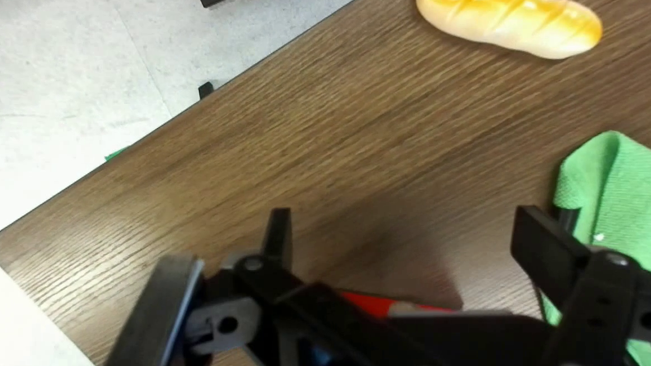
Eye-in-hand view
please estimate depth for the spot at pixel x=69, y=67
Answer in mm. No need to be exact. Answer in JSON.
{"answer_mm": 982}
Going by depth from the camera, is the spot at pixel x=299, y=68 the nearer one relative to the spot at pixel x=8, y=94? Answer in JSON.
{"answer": true}
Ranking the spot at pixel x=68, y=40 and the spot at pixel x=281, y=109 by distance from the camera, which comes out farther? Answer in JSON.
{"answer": "spot at pixel x=68, y=40"}
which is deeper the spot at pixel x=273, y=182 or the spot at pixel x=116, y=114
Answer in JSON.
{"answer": "spot at pixel x=116, y=114"}
